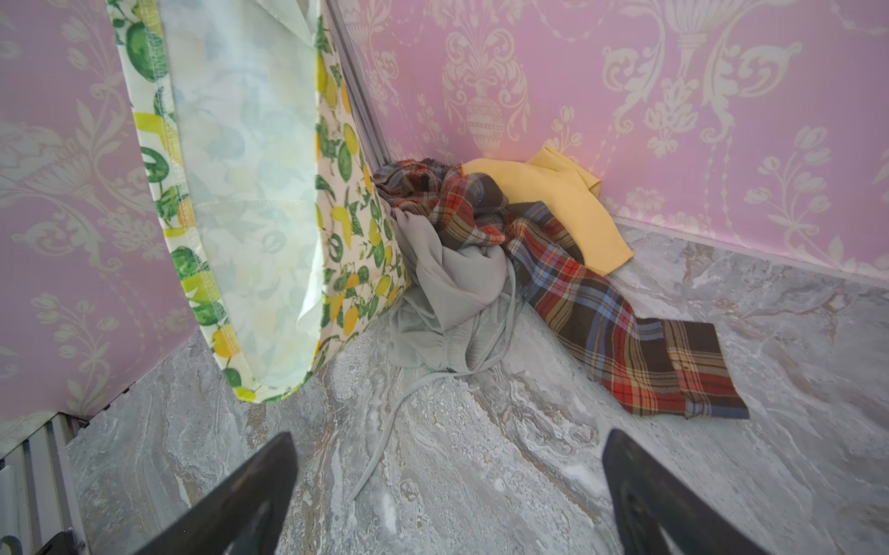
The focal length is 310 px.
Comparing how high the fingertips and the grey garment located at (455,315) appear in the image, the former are lower.
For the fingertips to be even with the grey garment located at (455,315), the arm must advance 0.241m.
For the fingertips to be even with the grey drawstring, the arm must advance 0.237m.
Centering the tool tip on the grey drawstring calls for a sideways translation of 0.056m right.
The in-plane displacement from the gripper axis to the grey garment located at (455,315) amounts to 0.014m right and 0.120m down.
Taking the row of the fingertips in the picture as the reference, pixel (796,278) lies above it.
